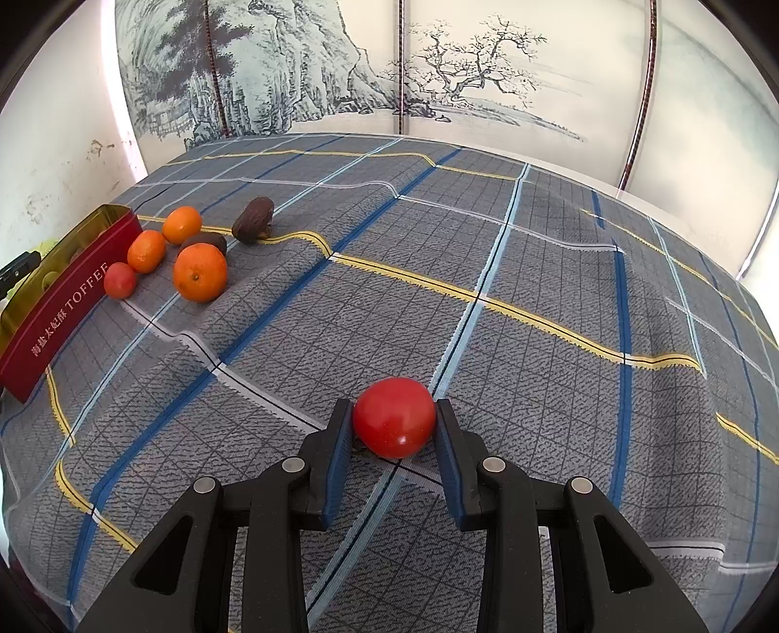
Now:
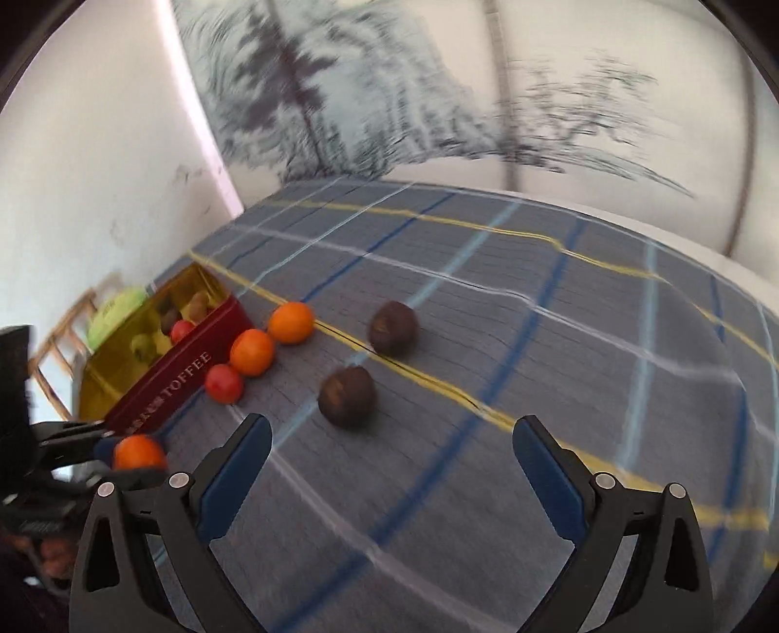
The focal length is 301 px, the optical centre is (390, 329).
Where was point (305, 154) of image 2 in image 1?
[211, 119]
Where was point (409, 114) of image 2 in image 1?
[310, 75]
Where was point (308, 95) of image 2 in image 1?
[221, 62]
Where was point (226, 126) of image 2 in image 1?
[142, 97]
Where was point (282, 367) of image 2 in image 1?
[171, 262]
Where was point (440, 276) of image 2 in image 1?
[315, 184]
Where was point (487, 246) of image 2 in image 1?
[361, 164]
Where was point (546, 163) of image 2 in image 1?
[433, 114]
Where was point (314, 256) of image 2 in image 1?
[209, 189]
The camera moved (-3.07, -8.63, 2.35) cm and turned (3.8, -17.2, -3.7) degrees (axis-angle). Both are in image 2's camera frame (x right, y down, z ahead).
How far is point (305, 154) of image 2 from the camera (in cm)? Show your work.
Match in image 1: (211, 119)
Lens distortion: too large to triangulate
Depth ≈ 70.0 cm
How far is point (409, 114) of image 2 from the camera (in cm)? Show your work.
Match in image 1: (310, 75)
Lens distortion: too large to triangulate
Depth ≈ 50.7 cm
